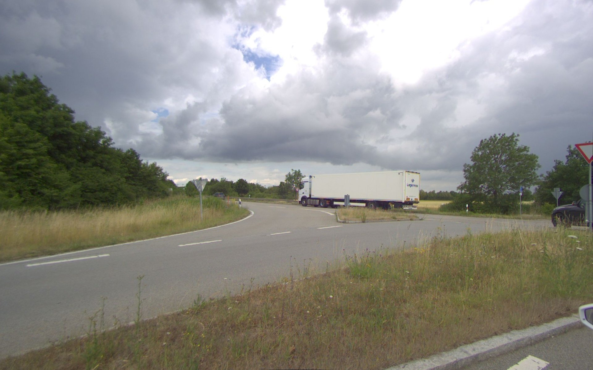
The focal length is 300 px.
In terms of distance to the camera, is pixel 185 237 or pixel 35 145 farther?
pixel 35 145

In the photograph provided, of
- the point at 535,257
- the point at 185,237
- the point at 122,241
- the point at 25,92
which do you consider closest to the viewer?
the point at 535,257

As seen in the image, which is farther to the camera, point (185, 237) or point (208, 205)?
point (208, 205)

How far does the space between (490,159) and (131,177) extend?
3957 cm

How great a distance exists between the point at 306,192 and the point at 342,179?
6601 millimetres

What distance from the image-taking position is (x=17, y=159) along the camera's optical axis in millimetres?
18324

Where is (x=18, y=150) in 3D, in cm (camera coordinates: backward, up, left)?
(-1871, 220, 1726)

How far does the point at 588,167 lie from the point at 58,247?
51729 millimetres

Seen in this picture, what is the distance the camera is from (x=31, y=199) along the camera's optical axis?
1842 cm

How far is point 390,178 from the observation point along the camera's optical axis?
97.7 ft

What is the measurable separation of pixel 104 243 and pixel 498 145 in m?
40.3

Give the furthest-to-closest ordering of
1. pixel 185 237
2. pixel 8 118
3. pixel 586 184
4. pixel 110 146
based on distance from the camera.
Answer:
pixel 586 184 → pixel 110 146 → pixel 8 118 → pixel 185 237

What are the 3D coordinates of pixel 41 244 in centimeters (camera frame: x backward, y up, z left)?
(-924, -168, 782)

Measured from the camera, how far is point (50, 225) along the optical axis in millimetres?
10248

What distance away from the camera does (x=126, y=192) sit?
2636 centimetres

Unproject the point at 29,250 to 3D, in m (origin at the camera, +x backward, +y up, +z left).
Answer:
(-8.15, -1.62, 7.23)

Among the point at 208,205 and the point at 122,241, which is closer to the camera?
the point at 122,241

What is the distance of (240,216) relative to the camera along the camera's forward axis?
60.0ft

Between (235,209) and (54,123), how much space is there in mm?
14561

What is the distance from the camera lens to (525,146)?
32.3 meters

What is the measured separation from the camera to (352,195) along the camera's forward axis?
33678mm

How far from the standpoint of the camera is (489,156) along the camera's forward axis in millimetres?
32996

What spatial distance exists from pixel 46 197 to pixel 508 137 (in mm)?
42052
